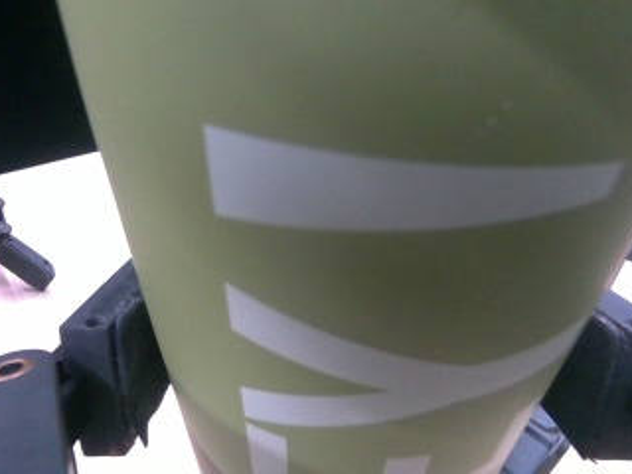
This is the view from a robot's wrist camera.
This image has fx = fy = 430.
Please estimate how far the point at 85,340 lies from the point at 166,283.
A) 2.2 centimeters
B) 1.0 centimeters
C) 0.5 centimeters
A
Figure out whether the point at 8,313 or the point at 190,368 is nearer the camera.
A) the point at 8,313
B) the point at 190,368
B
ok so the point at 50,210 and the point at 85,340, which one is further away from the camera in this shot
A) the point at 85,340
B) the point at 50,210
B
